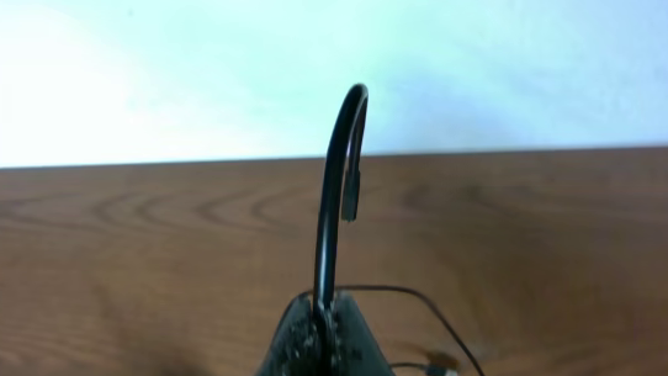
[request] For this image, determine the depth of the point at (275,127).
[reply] Estimated at 62.6 cm.
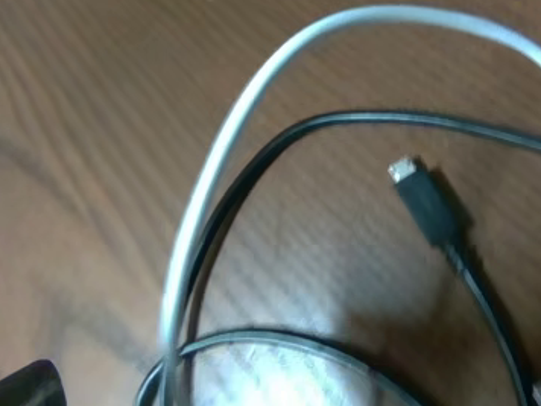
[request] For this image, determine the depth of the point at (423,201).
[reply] Estimated at 13.8 cm.
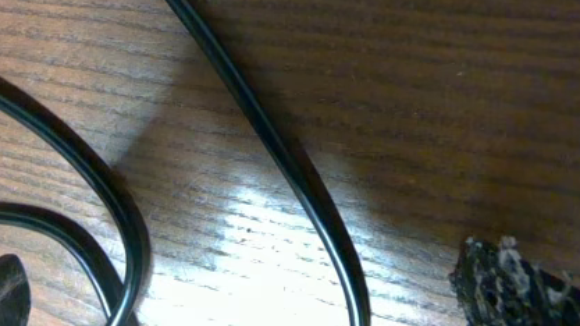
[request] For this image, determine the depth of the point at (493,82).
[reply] Estimated at 9.1 cm.
